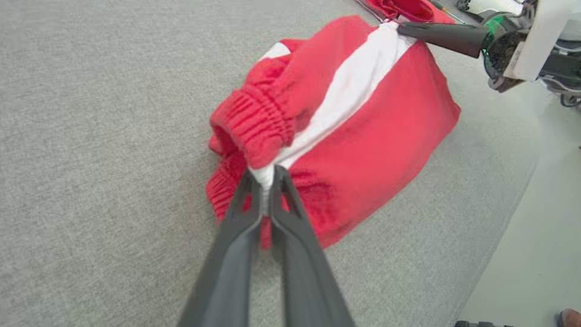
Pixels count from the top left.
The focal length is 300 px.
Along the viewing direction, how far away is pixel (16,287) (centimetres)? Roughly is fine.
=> It's 11 cm away.
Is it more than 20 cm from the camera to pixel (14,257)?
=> no
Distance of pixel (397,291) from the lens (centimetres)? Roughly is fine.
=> Roughly 21 cm from the viewpoint.
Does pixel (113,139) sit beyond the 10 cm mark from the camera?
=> yes
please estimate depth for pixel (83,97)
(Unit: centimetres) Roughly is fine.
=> Around 18 cm.
